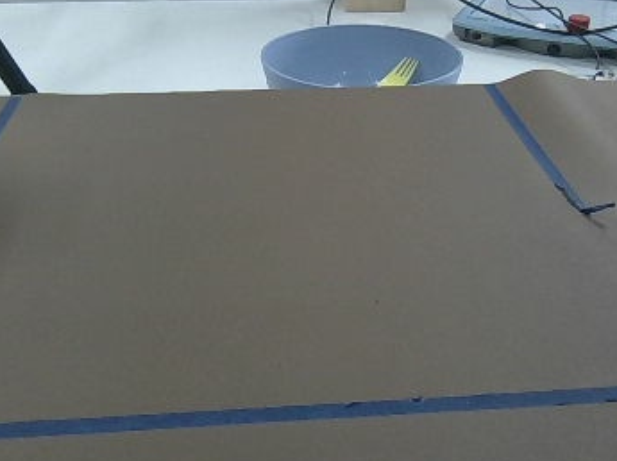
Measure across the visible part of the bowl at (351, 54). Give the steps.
Real size: about 19.6 cm
Edges: (261, 58), (460, 53)
Size in the image = sqrt((460 - 261)^2 + (58 - 53)^2) = 199 px
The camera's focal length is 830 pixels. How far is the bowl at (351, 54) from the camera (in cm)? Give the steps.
Distance from the camera = focal length * real size / size in the image = 830 * 19.6 / 199 = 81.7 cm
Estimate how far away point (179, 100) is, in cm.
68.1
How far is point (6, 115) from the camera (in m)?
0.65
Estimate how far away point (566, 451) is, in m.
0.35
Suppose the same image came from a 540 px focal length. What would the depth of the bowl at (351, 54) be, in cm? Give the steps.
Distance from the camera = focal length * real size / size in the image = 540 * 19.6 / 199 = 53.2 cm
